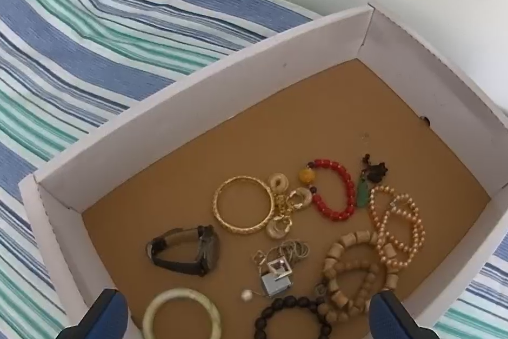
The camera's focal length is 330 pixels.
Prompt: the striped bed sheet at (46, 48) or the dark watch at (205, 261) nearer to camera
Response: the dark watch

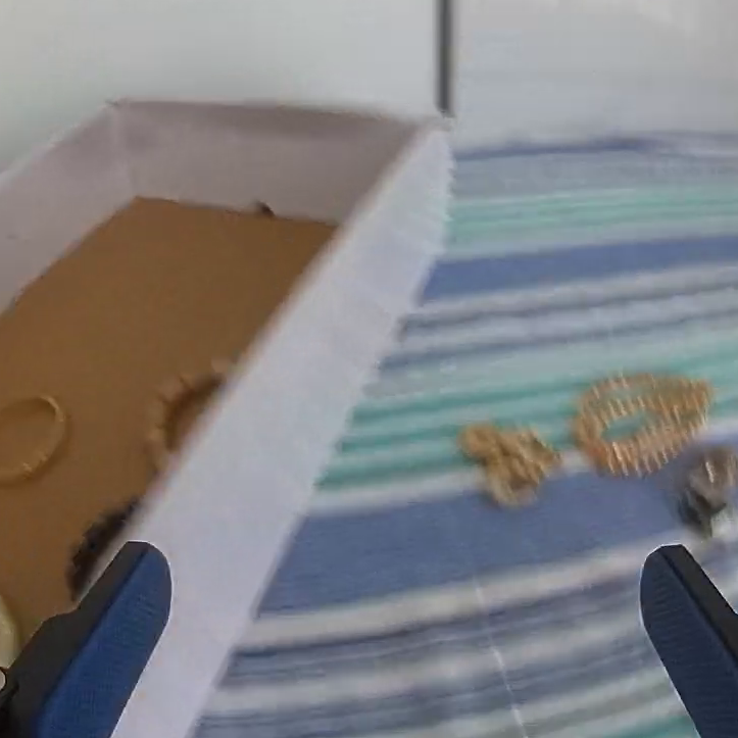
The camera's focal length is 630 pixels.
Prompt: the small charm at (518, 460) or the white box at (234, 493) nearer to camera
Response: the white box

